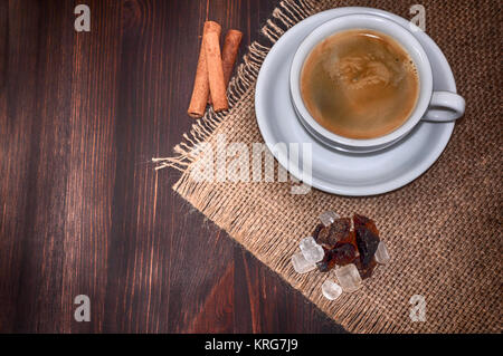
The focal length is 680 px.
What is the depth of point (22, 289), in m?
0.580
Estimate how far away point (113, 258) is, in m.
0.577
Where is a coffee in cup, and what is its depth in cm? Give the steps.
Position in the image: (359, 84)
Opposite edges: (301, 74), (418, 94)
Span in pixels = sqrt((418 - 301)**2 + (94 - 74)**2) = 119 px
Actual span ~ 8.5 cm
Distance = focal length * actual span / span in pixels = 680 * 8.5 / 119 = 48.6 cm
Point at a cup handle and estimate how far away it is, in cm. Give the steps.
Position in the image: (445, 107)
Opposite edges: (421, 118), (464, 100)
Span in pixels = sqrt((464 - 421)**2 + (118 - 100)**2) = 47 px
Actual span ~ 3.2 cm
Distance = focal length * actual span / span in pixels = 680 * 3.2 / 47 = 46.3 cm
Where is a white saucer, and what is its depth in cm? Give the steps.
Position in the image: (329, 159)
Opposite edges: (257, 78), (432, 163)
Span in pixels = sqrt((432 - 257)**2 + (163 - 78)**2) = 195 px
Actual span ~ 14.5 cm
Distance = focal length * actual span / span in pixels = 680 * 14.5 / 195 = 50.6 cm
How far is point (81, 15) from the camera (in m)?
0.606
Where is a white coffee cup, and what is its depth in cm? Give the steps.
Position in the image: (424, 68)
Opposite edges: (292, 64), (464, 108)
Span in pixels = sqrt((464 - 292)**2 + (108 - 64)**2) = 178 px
Actual span ~ 12.5 cm
Distance = focal length * actual span / span in pixels = 680 * 12.5 / 178 = 47.8 cm
